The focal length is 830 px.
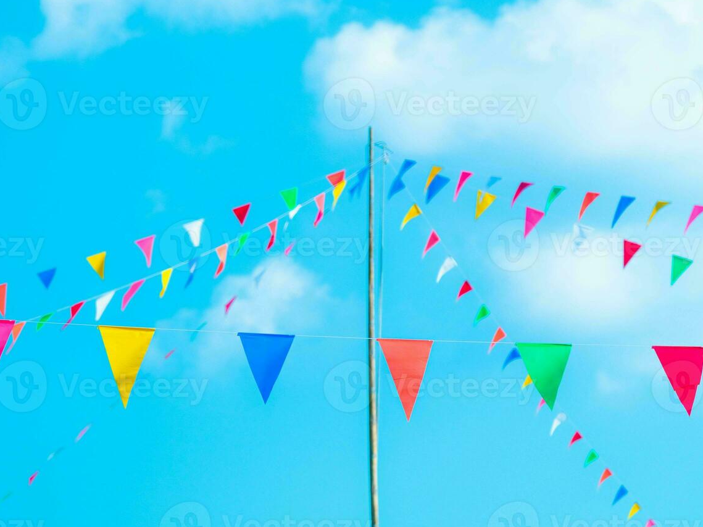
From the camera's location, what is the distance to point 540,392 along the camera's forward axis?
8112 millimetres

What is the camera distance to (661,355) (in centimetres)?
824

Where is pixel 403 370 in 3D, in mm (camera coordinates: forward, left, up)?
(8303, -520, -1074)

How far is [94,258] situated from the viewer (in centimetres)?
901

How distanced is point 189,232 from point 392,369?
2.77 m

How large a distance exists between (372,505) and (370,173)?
4.01 meters

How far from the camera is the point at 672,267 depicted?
922 centimetres

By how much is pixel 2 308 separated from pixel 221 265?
2.32 metres

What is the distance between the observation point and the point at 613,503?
10.5m

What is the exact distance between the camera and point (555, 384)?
8066 mm

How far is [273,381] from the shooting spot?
7.97 m

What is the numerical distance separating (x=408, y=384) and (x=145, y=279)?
10.2 ft

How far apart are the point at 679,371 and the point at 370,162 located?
14.5ft

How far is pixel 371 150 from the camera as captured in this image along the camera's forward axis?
34.1 ft

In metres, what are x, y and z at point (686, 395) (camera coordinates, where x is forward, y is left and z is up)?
(8.26, -3.40, -1.34)

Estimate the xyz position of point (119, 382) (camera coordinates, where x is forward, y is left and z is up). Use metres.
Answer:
(7.92, 2.18, -1.12)

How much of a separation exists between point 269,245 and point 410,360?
2.81 m

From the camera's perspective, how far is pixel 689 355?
27.0ft
